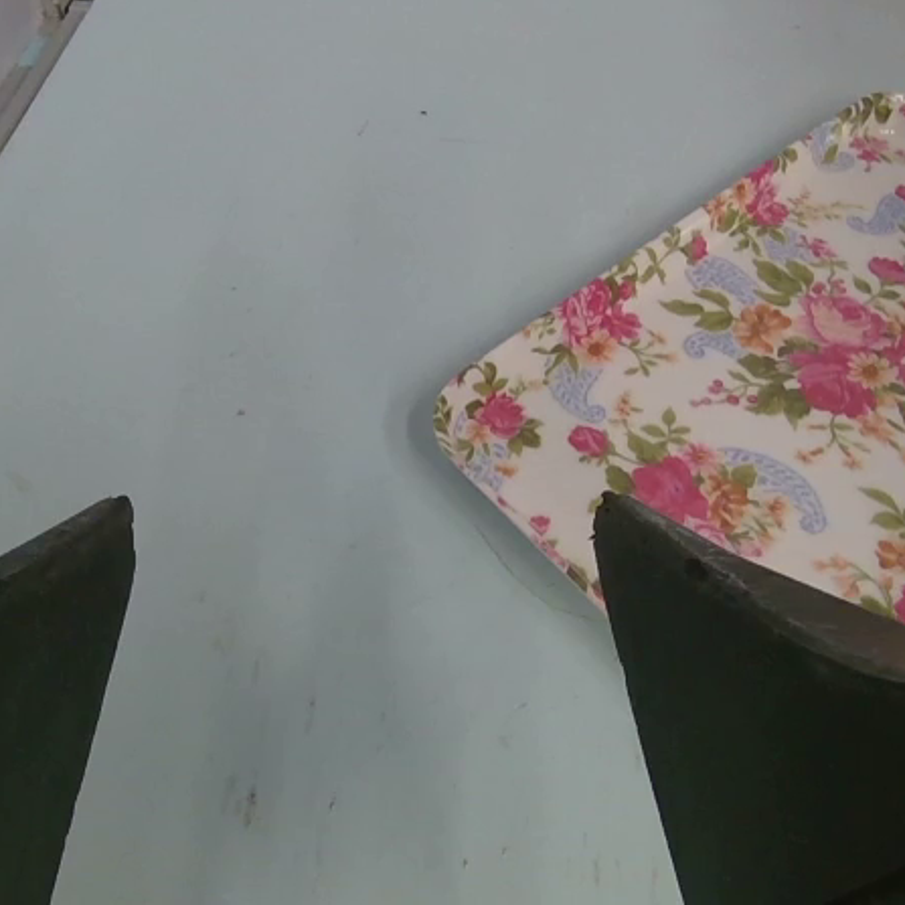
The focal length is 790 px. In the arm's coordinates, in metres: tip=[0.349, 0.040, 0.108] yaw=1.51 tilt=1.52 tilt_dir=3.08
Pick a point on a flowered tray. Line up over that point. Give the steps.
Flowered tray: pixel (788, 373)
Going straight down, the gripper lands at: (376, 685)
Offset right in the picture ≈ 0.150 m
Offset up in the picture ≈ 0.109 m
Picture right, in the arm's axes = (cos(yaw), sin(yaw)) = (cos(1.51), sin(1.51)) = (0.061, 0.998)
Picture up, in the arm's axes = (-sin(yaw), cos(yaw)) = (-0.998, 0.061)
Move = offset right · picture right + offset up · picture up = 0.150 · (0.061, 0.998) + 0.109 · (-0.998, 0.061) = (-0.100, 0.156) m
New position = tip + move = (0.349, 0.040) + (-0.100, 0.156) = (0.249, 0.196) m
Length of the move = √((-0.100)² + 0.156²) = 0.185 m
Lined up to begin with (within 0.02 m)? 0.185 ≥ 0.02, so no
